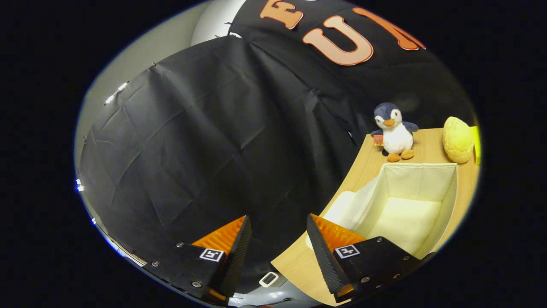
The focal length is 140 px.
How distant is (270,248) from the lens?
0.764 metres

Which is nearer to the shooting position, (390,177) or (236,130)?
(390,177)

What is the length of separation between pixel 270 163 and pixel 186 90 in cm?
72.1

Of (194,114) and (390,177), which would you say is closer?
(390,177)

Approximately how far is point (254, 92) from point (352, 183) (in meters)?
0.754

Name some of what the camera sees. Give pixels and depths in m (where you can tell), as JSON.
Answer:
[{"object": "wooden table", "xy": [367, 164], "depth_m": 0.503}, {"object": "black cloth wall", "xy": [205, 141], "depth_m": 0.651}, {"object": "cream fabric storage box", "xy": [448, 188]}, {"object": "plush penguin", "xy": [394, 132], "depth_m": 0.348}]

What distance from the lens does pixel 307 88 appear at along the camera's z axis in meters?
0.802

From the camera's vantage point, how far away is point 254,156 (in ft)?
2.443

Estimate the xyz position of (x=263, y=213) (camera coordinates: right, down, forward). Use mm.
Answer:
(-81, 356, 755)

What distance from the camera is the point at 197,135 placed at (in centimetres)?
63.5

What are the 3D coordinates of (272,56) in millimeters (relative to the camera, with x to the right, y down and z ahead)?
(-38, -838, 731)

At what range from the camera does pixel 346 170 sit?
0.980 metres

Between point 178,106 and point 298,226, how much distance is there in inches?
44.67

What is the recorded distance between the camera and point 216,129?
67.2cm

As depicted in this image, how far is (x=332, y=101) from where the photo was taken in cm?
78.5

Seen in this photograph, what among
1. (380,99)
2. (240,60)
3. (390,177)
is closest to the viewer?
(390,177)

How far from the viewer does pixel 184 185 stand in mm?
596

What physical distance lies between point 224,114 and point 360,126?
872 mm
